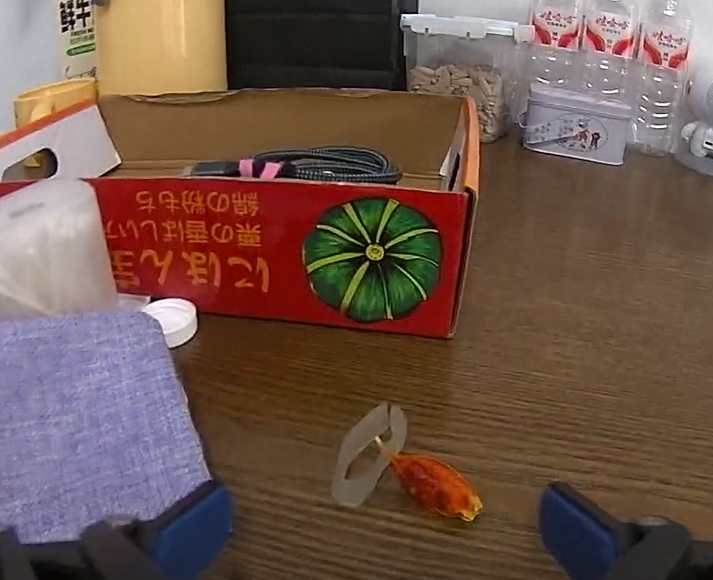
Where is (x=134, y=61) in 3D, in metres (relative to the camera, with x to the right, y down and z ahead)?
(-0.216, -0.227, 0.500)

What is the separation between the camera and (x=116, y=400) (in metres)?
0.188

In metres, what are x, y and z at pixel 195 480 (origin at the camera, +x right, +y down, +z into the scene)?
(-0.052, 0.059, 0.169)

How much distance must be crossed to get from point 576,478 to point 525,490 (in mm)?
21

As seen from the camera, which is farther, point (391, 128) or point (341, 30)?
point (341, 30)

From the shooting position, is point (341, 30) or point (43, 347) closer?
point (43, 347)

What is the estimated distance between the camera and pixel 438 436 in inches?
8.03

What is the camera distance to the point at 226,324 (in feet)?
0.878

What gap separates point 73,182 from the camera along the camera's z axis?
209 millimetres

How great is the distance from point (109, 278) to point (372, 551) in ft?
0.491

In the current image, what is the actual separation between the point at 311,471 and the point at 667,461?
13.6 cm

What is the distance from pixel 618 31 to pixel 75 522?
0.638 m

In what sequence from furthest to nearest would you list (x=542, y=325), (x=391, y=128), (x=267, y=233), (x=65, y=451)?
(x=391, y=128), (x=542, y=325), (x=267, y=233), (x=65, y=451)

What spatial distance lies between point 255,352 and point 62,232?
9.9cm

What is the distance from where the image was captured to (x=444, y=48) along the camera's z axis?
1.737 ft

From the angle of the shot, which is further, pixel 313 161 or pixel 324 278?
pixel 313 161

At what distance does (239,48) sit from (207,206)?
1.498 feet

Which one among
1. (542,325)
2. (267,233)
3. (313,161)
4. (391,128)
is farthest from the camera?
(391,128)

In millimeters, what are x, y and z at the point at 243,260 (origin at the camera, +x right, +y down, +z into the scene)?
(-50, -14, 252)

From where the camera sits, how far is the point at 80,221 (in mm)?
200

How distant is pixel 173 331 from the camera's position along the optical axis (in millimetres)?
248

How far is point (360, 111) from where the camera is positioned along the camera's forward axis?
0.431 m

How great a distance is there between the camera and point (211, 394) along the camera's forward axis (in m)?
0.224
